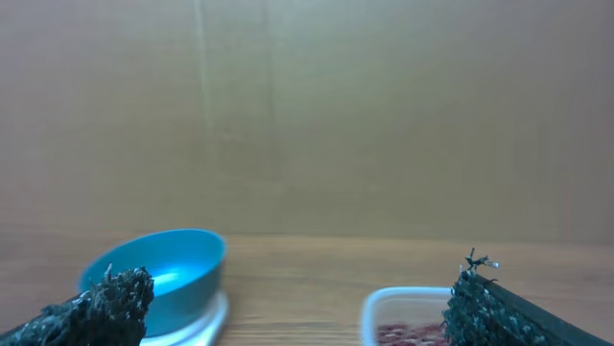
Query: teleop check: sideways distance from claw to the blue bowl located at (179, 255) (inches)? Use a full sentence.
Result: The lateral move that lines the hand up with the blue bowl located at (179, 255) is 7.4in left.
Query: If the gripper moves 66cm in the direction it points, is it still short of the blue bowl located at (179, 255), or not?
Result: no
